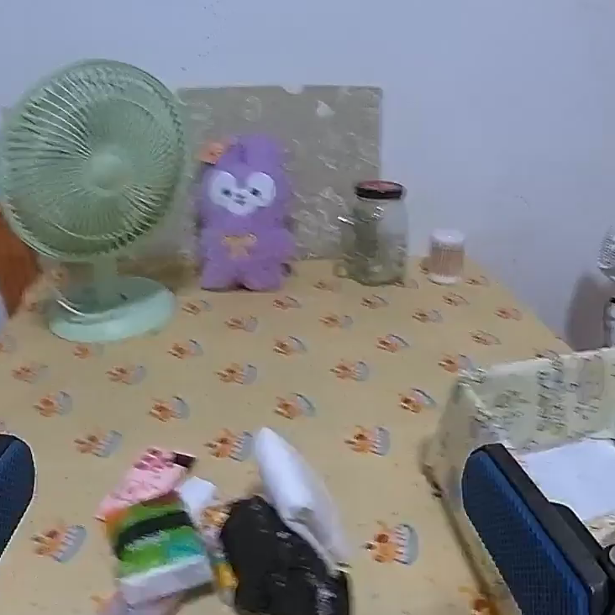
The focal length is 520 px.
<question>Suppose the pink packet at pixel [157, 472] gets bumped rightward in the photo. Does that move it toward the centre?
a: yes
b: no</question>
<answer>a</answer>
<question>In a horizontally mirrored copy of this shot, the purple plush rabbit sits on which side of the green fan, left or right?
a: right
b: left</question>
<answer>b</answer>
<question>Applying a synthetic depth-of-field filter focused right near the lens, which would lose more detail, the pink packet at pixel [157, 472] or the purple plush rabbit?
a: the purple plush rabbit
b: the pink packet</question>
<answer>a</answer>
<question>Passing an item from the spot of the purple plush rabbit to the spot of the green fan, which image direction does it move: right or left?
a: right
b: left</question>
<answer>b</answer>
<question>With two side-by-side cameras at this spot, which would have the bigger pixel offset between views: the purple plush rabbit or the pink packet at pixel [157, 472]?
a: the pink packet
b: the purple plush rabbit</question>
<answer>a</answer>
